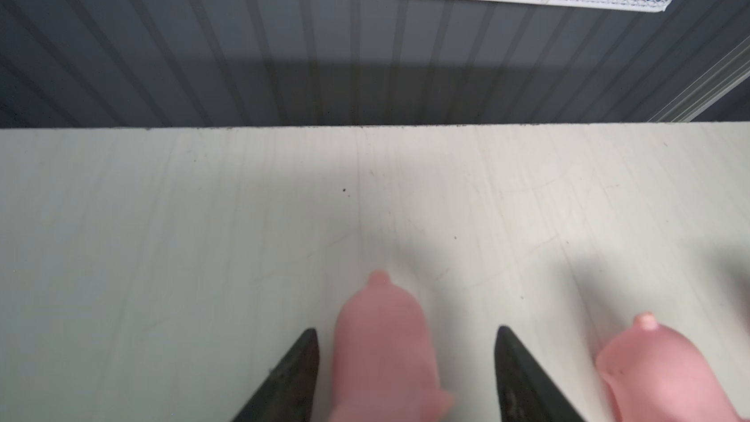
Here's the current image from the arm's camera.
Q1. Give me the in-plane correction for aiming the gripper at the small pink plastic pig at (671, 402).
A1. Right: 7.8 centimeters, down: 0.8 centimeters.

